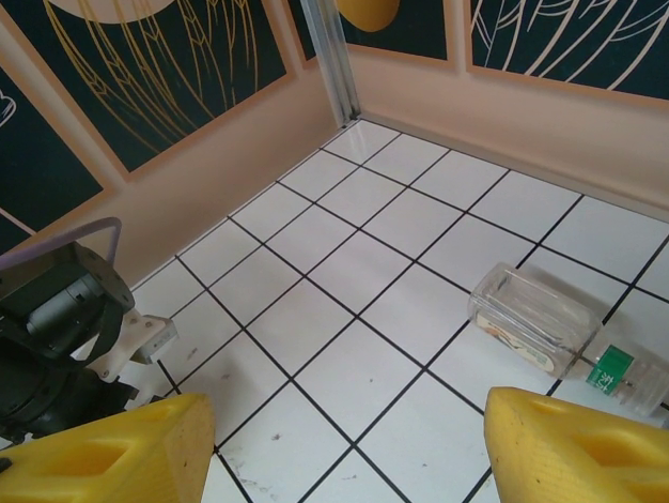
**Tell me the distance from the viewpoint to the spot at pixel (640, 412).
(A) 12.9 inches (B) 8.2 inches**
A

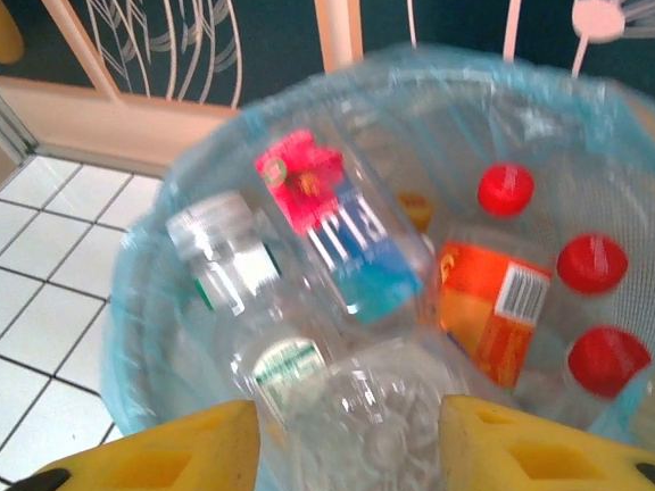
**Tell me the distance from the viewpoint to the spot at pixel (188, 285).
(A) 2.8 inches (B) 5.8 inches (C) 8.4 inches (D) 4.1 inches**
C

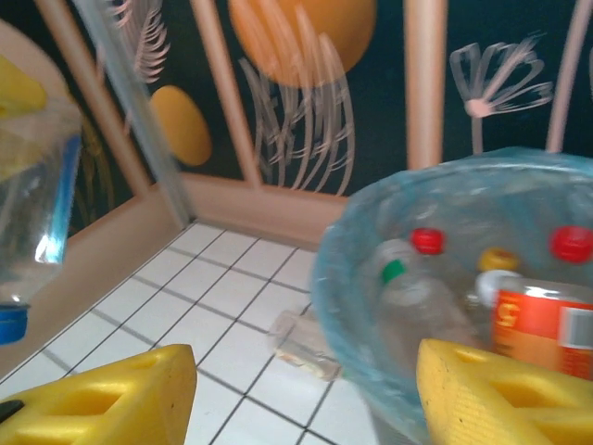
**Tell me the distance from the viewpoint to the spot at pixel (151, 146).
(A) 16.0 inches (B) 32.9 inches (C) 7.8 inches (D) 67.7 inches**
B

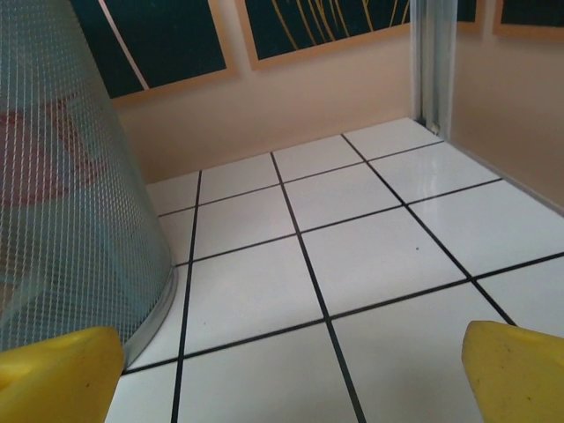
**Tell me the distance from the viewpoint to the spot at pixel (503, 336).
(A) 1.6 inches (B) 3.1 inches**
B

